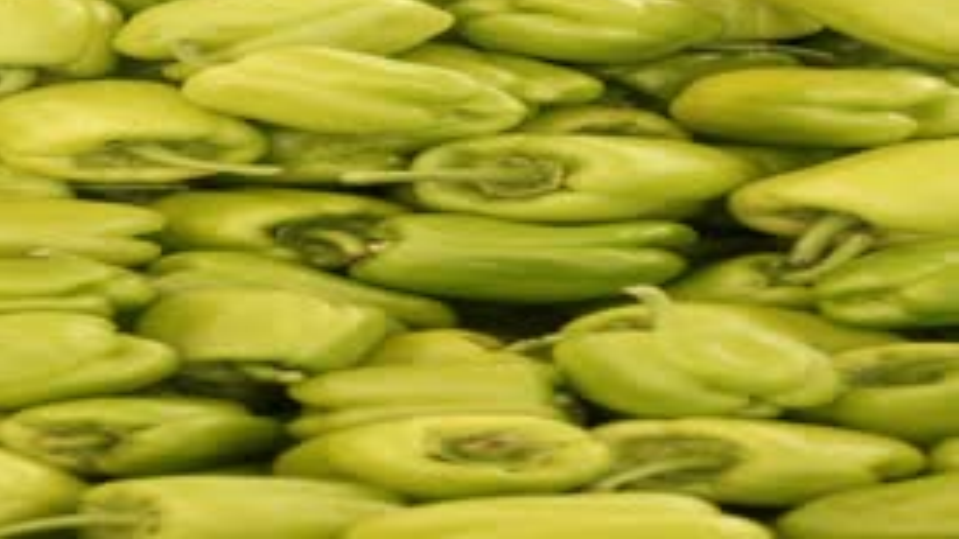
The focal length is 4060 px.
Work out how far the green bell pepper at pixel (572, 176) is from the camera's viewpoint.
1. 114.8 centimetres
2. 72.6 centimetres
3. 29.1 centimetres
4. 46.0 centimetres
1.
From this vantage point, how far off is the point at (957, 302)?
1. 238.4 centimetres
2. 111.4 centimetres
2.
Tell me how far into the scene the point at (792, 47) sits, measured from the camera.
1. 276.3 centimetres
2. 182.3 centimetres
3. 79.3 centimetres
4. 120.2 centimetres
4.
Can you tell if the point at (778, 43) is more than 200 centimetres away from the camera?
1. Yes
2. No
2.
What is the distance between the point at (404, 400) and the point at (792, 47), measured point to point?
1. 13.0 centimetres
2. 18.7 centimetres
2.
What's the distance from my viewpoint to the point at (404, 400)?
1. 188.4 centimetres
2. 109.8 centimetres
2.
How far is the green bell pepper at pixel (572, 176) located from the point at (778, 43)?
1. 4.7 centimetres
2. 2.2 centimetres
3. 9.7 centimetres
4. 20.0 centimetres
3.
